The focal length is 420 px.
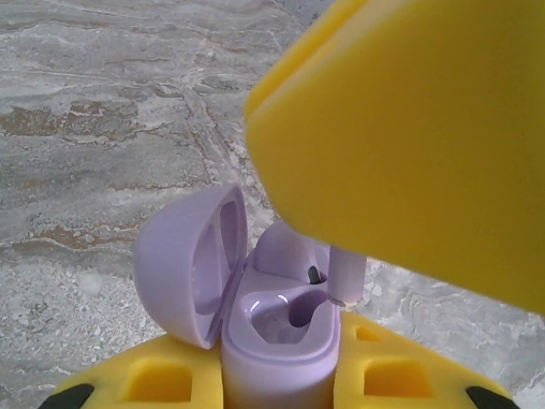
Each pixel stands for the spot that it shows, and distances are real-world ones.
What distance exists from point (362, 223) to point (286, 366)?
0.03 meters

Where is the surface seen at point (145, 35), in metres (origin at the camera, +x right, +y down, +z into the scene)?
(-0.124, -0.164, 0.401)

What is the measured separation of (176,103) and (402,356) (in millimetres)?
323

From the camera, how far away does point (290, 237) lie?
87mm

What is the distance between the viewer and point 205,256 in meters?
0.07

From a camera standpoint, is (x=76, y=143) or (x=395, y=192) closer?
(x=395, y=192)

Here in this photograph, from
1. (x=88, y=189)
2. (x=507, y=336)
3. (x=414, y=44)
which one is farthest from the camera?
(x=507, y=336)

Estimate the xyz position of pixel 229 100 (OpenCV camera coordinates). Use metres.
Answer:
(-0.041, -0.098, 0.393)

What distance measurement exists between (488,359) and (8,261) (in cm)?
33.2

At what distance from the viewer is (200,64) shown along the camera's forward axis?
16.16 inches

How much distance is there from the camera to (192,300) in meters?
0.07

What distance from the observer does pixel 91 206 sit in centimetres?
25.5

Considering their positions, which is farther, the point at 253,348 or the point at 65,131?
the point at 65,131

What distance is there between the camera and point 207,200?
3.21 inches

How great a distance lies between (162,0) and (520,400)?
1.661 ft

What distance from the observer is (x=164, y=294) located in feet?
0.22

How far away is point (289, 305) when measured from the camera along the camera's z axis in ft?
0.27

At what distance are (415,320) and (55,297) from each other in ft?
0.80

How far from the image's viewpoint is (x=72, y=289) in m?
0.22

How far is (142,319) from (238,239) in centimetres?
15.2

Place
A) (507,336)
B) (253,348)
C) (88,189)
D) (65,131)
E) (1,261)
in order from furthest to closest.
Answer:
(507,336) → (65,131) → (88,189) → (1,261) → (253,348)

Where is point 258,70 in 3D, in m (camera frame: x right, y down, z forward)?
(-0.016, -0.148, 0.457)

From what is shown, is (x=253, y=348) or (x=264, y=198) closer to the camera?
(x=253, y=348)
